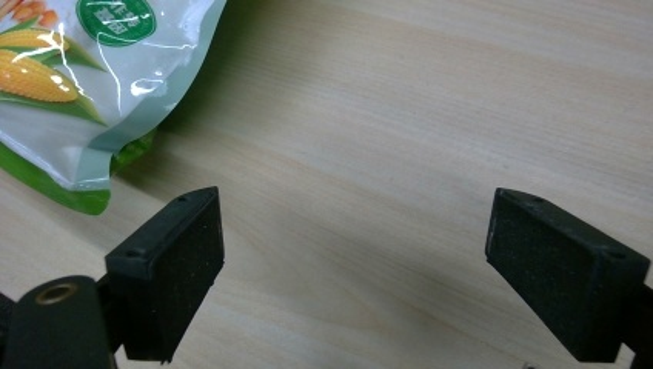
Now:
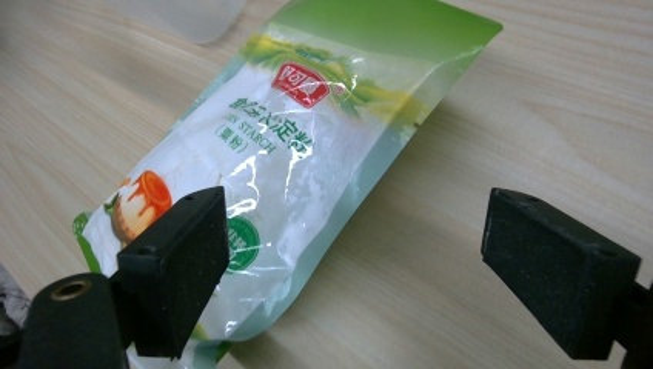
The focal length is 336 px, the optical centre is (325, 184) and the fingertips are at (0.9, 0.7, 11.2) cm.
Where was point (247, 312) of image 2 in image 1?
[143, 93]
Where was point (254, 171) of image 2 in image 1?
out of view
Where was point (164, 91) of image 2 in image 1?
out of view
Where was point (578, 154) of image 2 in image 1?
out of view
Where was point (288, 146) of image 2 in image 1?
out of view
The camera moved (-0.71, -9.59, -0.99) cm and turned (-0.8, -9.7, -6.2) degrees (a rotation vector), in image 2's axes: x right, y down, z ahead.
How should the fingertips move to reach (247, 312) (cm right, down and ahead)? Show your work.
Match in image 1: (143, 93)
Lens distortion: small
Corrected for the turn = (143, 93) rotated by (0.8, 9.7, 6.2) degrees = (220, 79)
Disparity in y = 79 - 312 = -233 px
Pixels from centre = 79 - 184 = -105 px
Depth = (focal length · move down - pixels from centre · move ahead) / disparity = (336 · (-9.59) - (-105) · (-0.99)) / (-233) = (-3222.24 - 103.95) / (-233) = -3326.19 / (-233) = 14.3 cm
Right of the camera = (x - centre x) · depth / focal length = (247 - 325) · 14.3 / 336 = -3.3 cm
Down from the camera = (y - centre y) · depth / focal length = (312 - 184) · 14.3 / 336 = 5.4 cm
From the fingertips = (right, down, depth) - fingertips = (-3.3, 5.4, 14.3) - (0.9, 0.7, 11.2) = (-4.2, 4.7, 3.1) cm
Between the fingers? no
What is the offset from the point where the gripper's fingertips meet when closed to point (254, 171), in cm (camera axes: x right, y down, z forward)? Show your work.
Match in image 1: out of view, so can't triangulate
Estimated depth ≈ 15.3 cm
Right of the camera = (x - centre x) · depth / focal length = (254 - 325) · 15.3 / 336 = -3.2 cm
Down from the camera = (y - centre y) · depth / focal length = (171 - 184) · 15.3 / 336 = -0.6 cm
From the fingertips = (right, down, depth) - fingertips = (-3.2, -0.6, 15.3) - (0.9, 0.7, 11.2) = (-4.1, -1.3, 4.1) cm
Between the fingers? no
